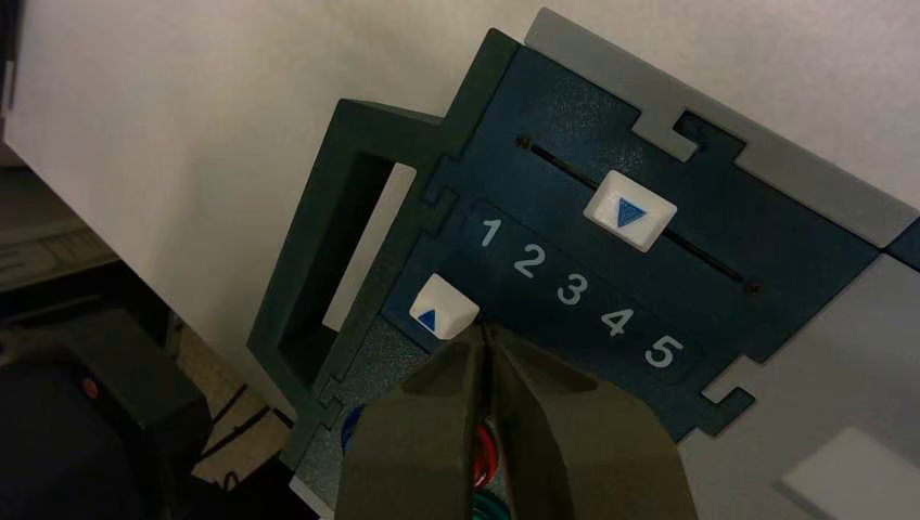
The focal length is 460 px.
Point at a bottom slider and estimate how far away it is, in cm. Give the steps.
Position in the image: (445, 307)
Opposite edges: (428, 329), (458, 290)
Size in the image = sqrt((458 - 428)**2 + (329 - 290)**2) = 49 px
Physical size ~ 1.6 cm
Distance from the camera = focal length * physical size / size in the image = 460 * 1.6 / 49 = 15.0 cm
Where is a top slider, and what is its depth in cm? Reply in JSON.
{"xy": [629, 211], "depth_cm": 10.8}
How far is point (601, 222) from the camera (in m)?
0.11
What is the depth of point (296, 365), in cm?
19.3
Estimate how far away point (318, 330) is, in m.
0.21
